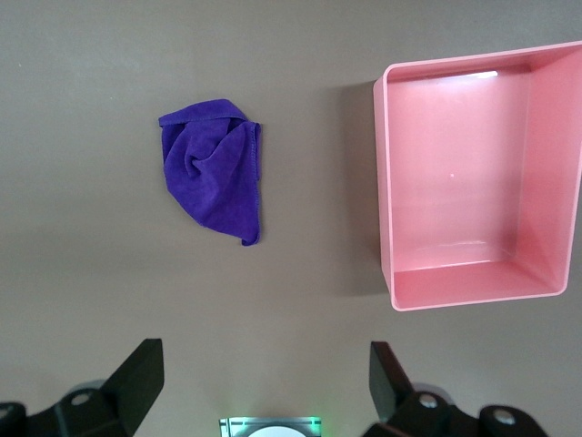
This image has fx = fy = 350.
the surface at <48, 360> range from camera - 640 mm.
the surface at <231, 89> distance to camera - 502 mm.
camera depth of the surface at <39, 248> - 574 mm.
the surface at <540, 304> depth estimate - 600 mm.
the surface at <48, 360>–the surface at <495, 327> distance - 808 mm.
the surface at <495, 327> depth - 614 mm.
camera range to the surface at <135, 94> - 503 mm.
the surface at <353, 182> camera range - 539 mm.
